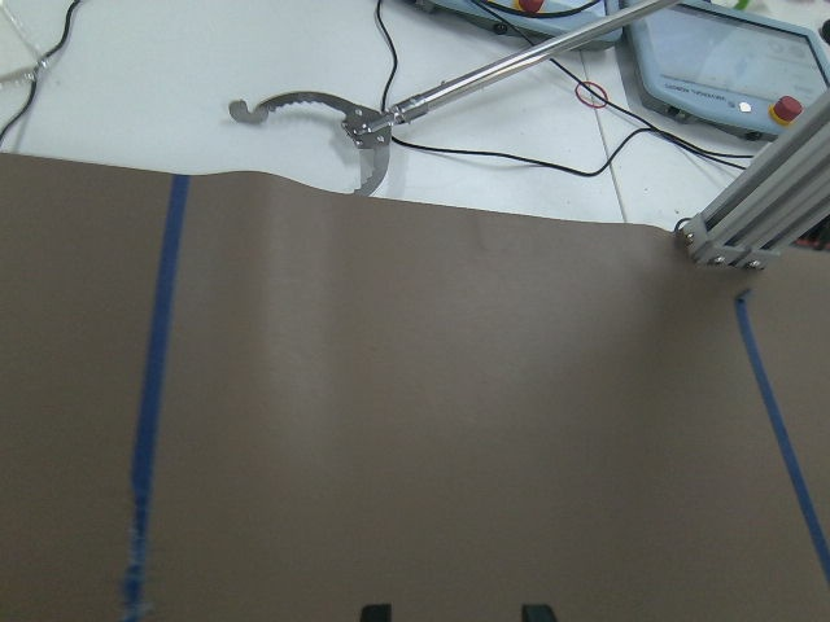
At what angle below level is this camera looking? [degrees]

59 degrees.

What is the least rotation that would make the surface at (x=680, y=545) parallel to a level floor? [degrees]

0 degrees.

